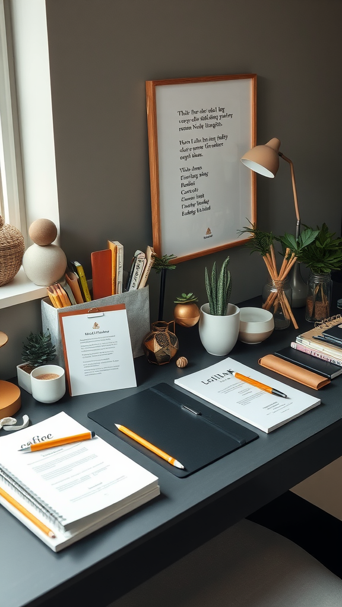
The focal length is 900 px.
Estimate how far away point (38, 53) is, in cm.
185.4
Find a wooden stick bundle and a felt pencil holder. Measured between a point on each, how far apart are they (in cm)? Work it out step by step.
Wooden stick bundle: at (279, 278), depth ≈ 220.0 cm
Felt pencil holder: at (132, 310), depth ≈ 200.1 cm
Difference in the image plane ≈ 35.8 cm
Depth difference = 220.0 − 200.1 = 19.9 cm
Distance = √(difference in the image plane² + depth difference²) = √(35.8² + 19.9²) = 41.0 cm
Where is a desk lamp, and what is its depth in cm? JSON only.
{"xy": [270, 169], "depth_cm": 208.1}
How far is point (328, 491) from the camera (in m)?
2.60
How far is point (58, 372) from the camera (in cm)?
186.4
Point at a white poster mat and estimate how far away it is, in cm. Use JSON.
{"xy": [203, 163], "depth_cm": 217.2}
